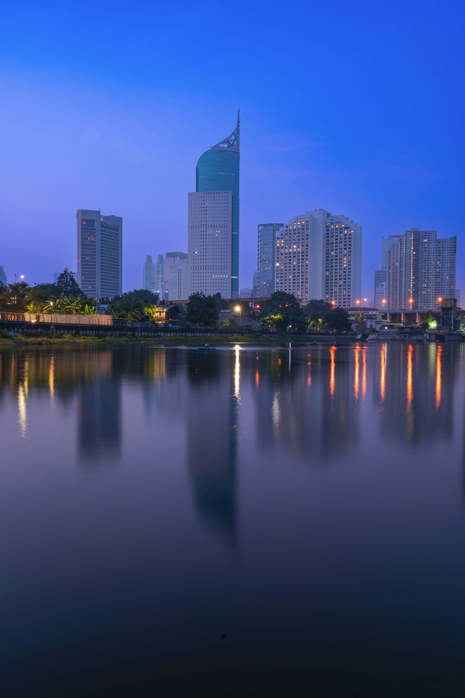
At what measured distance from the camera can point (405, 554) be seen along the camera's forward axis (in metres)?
5.90

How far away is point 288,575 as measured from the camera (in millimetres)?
5285

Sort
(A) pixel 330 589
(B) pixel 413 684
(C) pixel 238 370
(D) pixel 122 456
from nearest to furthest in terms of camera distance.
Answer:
(B) pixel 413 684
(A) pixel 330 589
(D) pixel 122 456
(C) pixel 238 370

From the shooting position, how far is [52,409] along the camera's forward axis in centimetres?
1666

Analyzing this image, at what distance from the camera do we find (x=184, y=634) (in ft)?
14.2

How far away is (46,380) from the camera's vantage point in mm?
25328

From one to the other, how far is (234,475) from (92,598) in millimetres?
4737

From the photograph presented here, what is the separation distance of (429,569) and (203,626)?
307cm

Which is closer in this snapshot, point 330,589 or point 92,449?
point 330,589

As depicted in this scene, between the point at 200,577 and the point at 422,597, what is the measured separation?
8.65 feet

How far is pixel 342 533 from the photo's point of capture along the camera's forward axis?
6.47 metres

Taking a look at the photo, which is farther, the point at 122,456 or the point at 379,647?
the point at 122,456

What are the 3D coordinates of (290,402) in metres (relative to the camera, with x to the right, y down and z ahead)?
(2.61, 2.42, 19.09)

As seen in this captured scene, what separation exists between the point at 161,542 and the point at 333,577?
2.42 meters

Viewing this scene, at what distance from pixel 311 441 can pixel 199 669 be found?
28.5 ft

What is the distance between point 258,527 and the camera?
6641 mm

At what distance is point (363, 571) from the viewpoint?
17.8ft

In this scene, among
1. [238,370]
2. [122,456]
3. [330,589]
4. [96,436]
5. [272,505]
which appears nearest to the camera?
[330,589]

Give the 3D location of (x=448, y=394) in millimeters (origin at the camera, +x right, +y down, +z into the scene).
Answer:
(12013, 2518, 23609)

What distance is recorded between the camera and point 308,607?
473 centimetres

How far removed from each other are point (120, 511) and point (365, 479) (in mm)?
5141

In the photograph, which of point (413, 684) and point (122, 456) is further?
point (122, 456)

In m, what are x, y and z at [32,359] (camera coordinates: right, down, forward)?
(-19.50, 1.02, 41.31)
